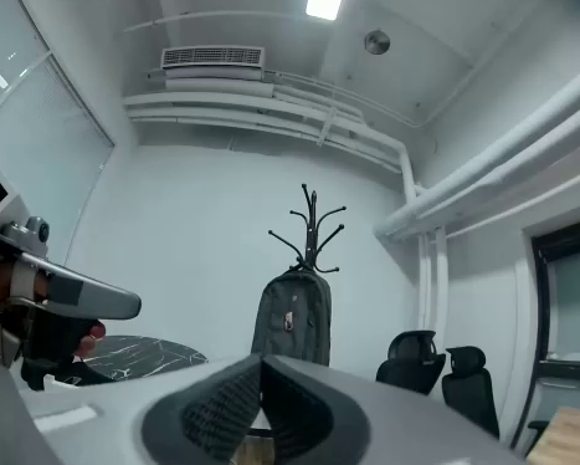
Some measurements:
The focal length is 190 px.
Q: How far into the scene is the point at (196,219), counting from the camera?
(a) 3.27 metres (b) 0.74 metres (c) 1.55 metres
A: c
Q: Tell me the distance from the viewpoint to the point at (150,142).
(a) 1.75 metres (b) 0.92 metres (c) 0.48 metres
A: a
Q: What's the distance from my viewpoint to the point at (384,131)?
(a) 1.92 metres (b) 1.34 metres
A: a
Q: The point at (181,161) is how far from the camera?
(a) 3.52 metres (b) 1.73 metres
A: b
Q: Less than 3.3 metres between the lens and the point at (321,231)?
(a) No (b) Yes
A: b
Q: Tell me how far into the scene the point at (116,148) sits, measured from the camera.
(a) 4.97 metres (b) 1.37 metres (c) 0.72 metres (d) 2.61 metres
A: b
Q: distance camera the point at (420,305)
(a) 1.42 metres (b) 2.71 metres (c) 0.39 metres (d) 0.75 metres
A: a
